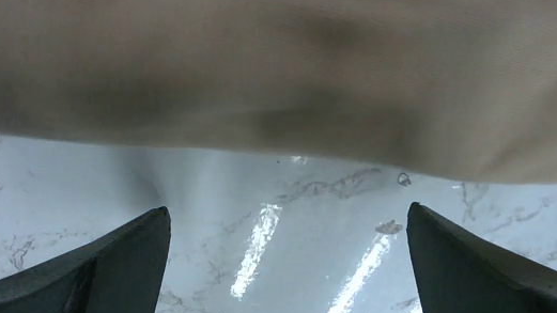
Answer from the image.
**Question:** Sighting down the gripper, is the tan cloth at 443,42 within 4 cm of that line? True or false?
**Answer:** False

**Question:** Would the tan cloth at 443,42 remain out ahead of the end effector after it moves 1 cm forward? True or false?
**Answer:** True

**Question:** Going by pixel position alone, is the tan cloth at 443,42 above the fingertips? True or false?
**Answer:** True

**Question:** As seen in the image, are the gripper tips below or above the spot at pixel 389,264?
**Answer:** Above

